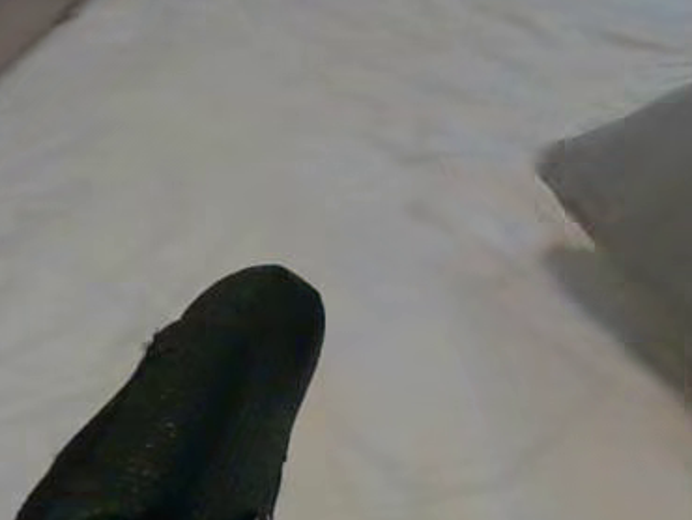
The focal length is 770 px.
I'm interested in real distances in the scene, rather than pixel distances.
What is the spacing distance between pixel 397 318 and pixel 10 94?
0.49 meters

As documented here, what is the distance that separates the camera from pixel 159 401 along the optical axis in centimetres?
7.1

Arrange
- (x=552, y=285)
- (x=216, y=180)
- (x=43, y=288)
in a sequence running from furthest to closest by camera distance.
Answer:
(x=216, y=180) → (x=43, y=288) → (x=552, y=285)

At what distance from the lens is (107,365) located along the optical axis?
376 mm

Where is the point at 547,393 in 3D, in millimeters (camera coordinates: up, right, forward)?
(-58, 87, 321)

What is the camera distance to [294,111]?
1.925 ft

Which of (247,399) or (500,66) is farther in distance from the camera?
(500,66)

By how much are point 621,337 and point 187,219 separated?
0.27 metres

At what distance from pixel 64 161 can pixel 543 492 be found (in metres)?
0.44

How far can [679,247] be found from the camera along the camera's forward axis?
0.28 m

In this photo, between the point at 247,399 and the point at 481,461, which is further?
the point at 481,461

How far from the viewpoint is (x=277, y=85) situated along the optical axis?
630 mm

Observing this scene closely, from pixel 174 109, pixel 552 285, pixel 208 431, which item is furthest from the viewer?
pixel 174 109

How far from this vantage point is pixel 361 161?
0.51 m

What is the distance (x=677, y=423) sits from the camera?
0.972 feet

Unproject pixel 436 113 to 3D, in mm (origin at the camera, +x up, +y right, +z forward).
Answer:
(108, 67, 552)

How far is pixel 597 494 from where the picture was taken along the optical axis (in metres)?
0.28

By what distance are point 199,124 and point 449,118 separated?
0.629ft

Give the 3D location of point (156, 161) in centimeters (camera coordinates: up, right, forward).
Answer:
(6.9, -13.1, 55.2)

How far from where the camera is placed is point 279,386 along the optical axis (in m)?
0.09

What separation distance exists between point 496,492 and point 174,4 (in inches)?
27.60

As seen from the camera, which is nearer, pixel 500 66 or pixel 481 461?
pixel 481 461

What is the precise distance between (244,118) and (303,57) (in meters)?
0.12
